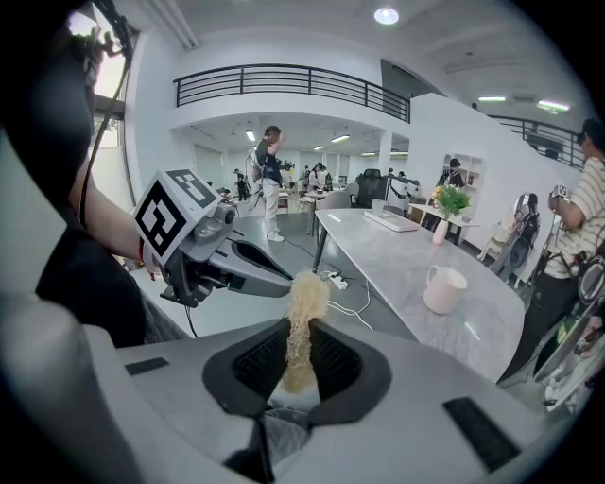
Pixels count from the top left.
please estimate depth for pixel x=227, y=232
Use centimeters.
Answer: ~16.3 cm
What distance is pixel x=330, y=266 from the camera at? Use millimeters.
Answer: ~1636 mm
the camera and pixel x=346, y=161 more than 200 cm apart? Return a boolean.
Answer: True
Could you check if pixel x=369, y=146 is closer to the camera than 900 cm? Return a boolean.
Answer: True
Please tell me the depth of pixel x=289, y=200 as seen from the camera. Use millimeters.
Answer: ~3447 mm
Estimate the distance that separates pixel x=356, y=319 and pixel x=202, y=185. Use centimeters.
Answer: ~123.5 cm
